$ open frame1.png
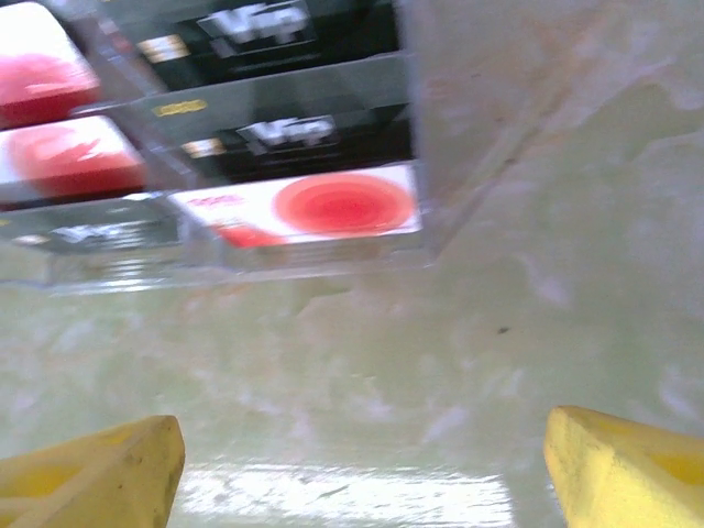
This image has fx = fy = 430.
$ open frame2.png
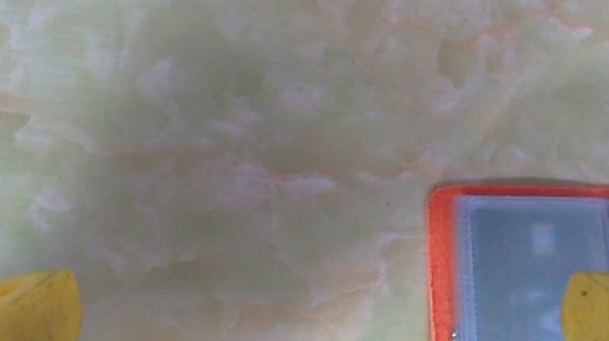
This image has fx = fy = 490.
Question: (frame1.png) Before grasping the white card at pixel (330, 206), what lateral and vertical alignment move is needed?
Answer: 1.1 centimetres left, then 2.4 centimetres up

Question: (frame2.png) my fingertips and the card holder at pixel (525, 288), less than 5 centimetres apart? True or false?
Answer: False

